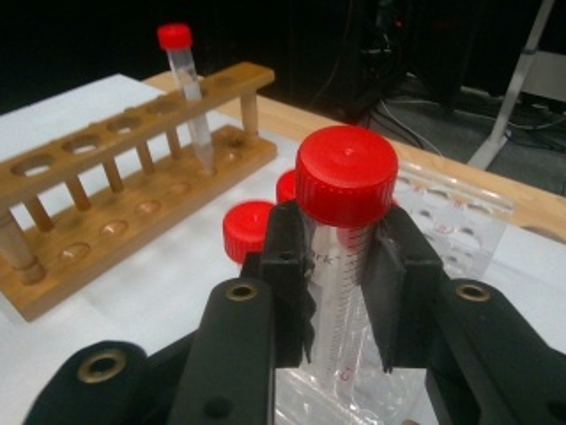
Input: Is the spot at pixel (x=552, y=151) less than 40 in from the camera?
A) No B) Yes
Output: A
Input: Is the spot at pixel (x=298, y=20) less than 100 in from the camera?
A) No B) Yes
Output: B
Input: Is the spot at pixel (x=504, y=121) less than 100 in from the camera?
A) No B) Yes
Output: B
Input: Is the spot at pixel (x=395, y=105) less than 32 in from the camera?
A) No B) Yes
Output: A
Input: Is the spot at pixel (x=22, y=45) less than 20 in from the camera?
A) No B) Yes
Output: A
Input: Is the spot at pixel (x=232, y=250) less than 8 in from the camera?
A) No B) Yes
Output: B
